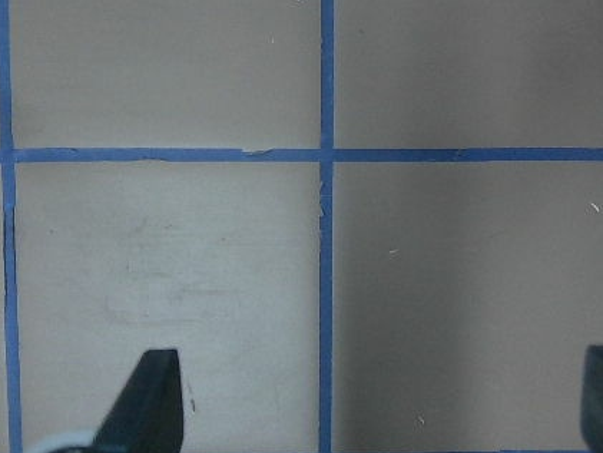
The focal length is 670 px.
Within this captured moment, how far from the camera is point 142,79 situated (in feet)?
1.65

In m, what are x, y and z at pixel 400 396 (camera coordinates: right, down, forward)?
(0.077, 0.132, 0.523)

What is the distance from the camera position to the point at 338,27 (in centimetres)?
49.4

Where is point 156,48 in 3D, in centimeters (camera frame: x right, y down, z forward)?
(-10.8, -13.3, 50.0)

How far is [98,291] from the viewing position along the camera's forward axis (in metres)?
0.52

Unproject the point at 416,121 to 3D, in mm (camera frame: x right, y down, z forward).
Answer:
(86, -80, 500)

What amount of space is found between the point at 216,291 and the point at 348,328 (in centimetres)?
10.5

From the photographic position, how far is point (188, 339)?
0.52 meters

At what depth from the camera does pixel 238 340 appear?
20.55 inches

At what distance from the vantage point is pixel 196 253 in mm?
516

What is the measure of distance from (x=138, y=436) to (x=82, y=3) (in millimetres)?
451

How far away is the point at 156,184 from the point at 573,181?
31.7 centimetres

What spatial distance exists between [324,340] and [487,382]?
5.17 inches

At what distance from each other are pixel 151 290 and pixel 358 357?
0.17m

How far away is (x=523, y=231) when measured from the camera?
1.661 ft

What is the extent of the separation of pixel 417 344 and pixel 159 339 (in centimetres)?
19.9

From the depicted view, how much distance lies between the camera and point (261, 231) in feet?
1.68

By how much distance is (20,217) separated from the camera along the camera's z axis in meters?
0.52
